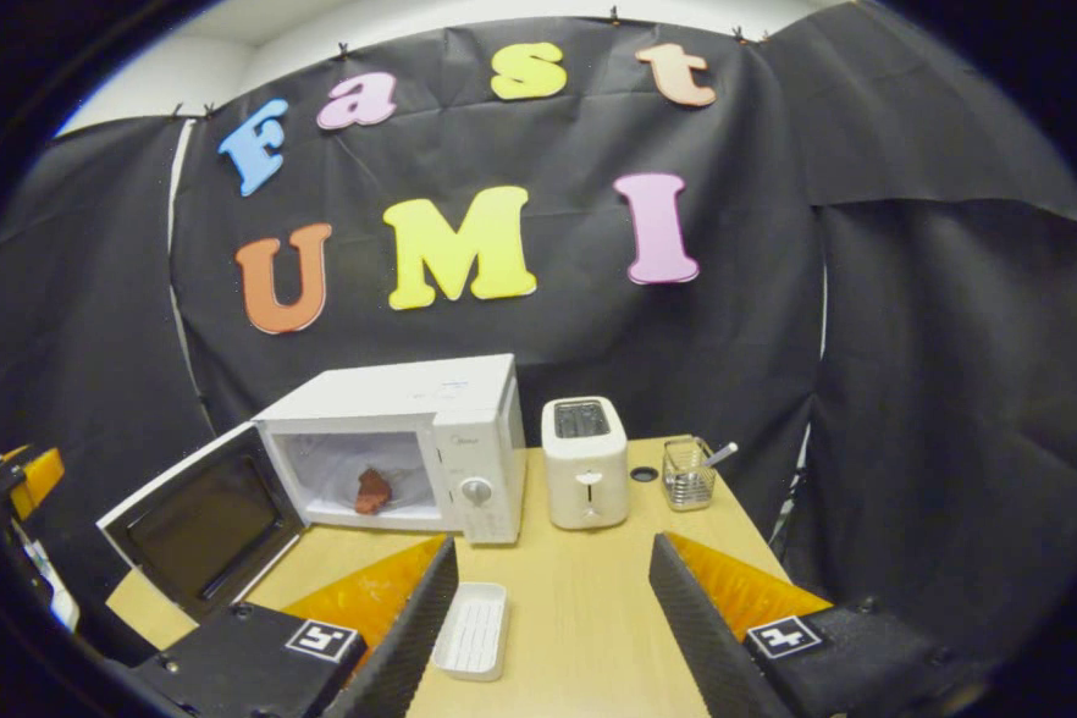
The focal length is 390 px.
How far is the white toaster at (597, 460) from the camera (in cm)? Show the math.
Real size ≈ 11.4 cm
Opposite edges: (546, 466), (627, 458)
Size in the image = √((627 - 546)² + (466 - 458)²) = 81 px
Distance from the camera = focal length × real size / size in the image = 390 × 11.4 / 81 = 54.9 cm
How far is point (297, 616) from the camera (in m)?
0.071
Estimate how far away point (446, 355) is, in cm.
90.6
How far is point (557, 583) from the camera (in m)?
0.461
